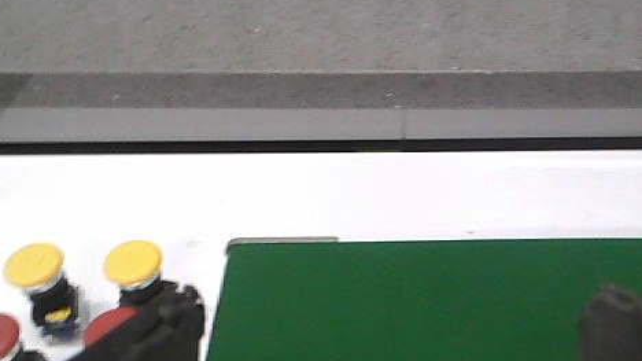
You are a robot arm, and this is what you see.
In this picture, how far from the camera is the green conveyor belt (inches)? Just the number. 16.4
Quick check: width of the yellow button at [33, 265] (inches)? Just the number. 1.5
